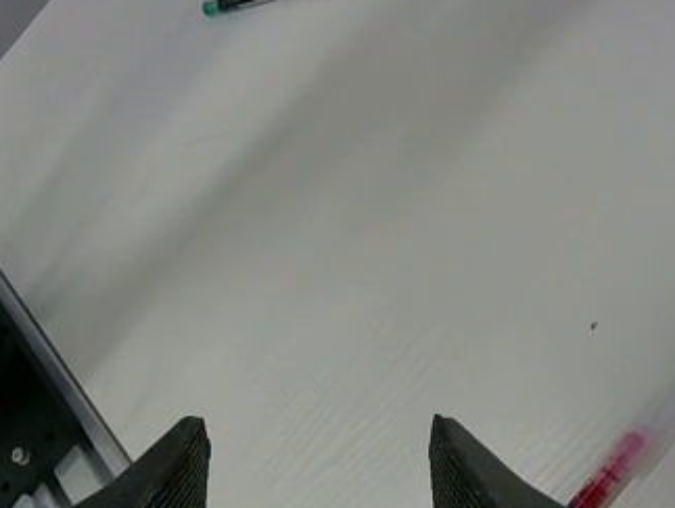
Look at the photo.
- Where along the depth axis is the surface at column 454, row 57, counting from the camera?
- 17.8 inches.
- depth of the surface at column 199, row 389
- 17.2 inches.
- Which is the far one, the surface at column 625, row 93 or the surface at column 370, row 103?
- The surface at column 370, row 103.
- How far from the camera would you say the surface at column 157, row 266 is?
- 19.4 inches.
- Can you see whether the surface at column 611, row 40 or the surface at column 36, row 247 is farther from the camera?
- The surface at column 36, row 247.
